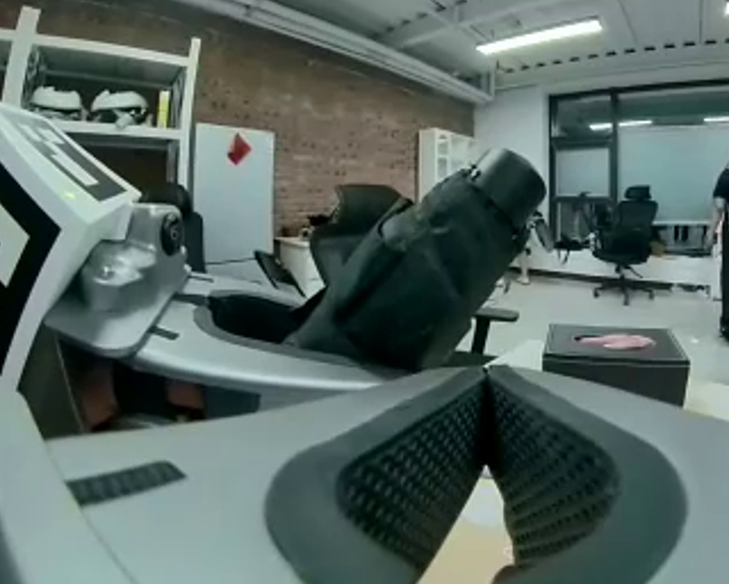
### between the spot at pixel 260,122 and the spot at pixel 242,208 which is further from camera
The spot at pixel 260,122.

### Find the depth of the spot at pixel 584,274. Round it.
3.7 metres.

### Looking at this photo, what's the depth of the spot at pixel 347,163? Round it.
3.6 metres.

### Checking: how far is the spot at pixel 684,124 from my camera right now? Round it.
2.5 metres.

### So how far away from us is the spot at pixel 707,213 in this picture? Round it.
2.6 metres.

